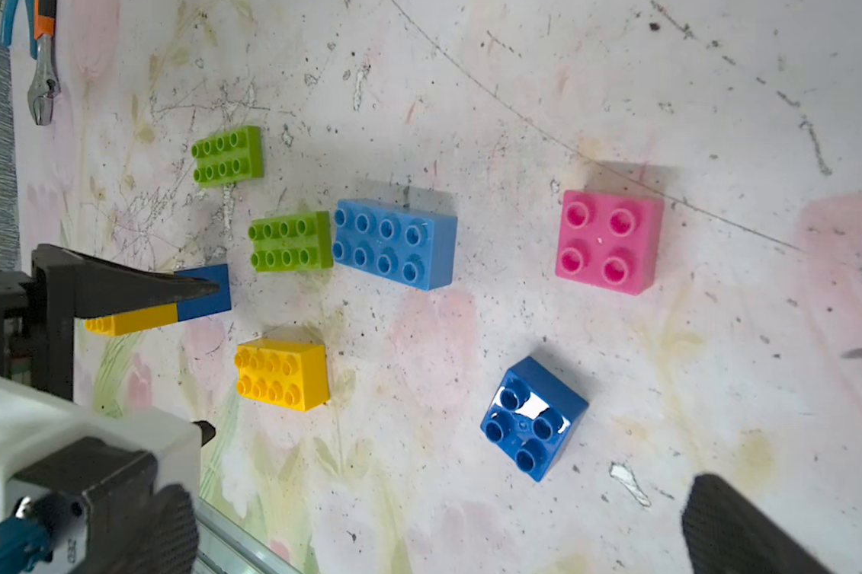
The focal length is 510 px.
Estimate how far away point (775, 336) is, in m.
0.173
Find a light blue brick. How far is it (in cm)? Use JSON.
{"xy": [392, 242], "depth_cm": 24.8}
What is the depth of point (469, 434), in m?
0.251
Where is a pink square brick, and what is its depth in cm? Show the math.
Pixel: (610, 226)
Edge pixels: (559, 236), (657, 248)
Apparent size = √((657 - 559)² + (248 - 236)²) = 99 px
Real size ≈ 3.4 cm
Distance = focal length · real size / apparent size = 510 · 3.4 / 99 = 17.5 cm
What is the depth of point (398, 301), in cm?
27.4
